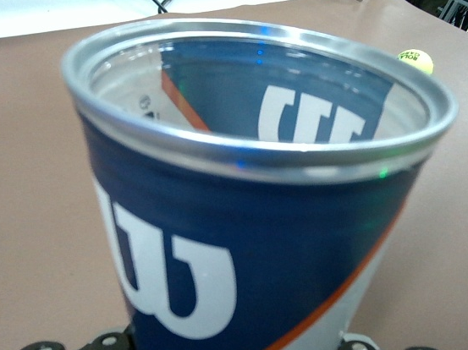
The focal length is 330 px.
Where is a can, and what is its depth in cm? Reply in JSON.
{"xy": [253, 204], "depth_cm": 6.6}
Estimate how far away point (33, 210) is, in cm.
28.2
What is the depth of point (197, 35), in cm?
12.7
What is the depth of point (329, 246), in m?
0.075
